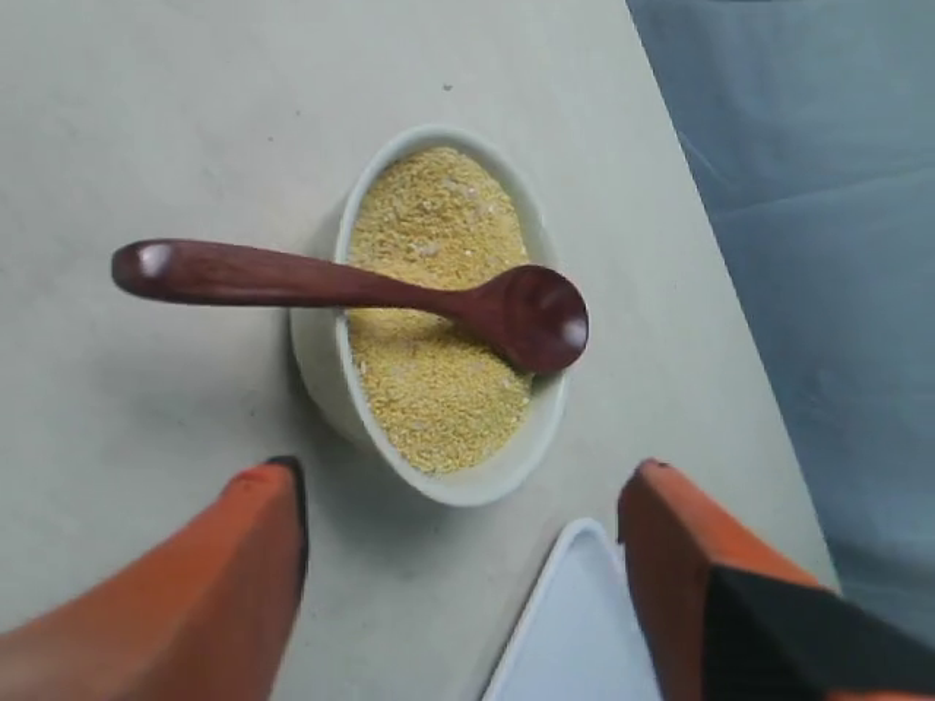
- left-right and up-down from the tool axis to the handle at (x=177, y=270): left 64 mm / up 26 mm
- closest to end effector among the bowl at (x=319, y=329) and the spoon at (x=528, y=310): the bowl
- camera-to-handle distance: 157 mm
